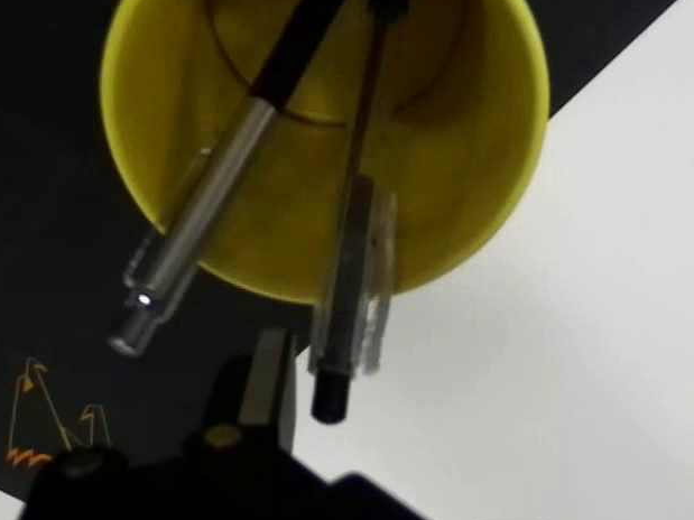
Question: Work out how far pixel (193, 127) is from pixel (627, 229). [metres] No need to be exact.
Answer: 0.16

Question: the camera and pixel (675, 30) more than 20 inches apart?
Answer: no

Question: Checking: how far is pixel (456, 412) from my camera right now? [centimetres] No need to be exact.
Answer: 34

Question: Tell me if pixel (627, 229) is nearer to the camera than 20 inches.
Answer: yes

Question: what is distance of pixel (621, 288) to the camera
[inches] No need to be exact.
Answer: 12

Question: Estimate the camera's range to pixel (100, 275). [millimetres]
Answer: 300

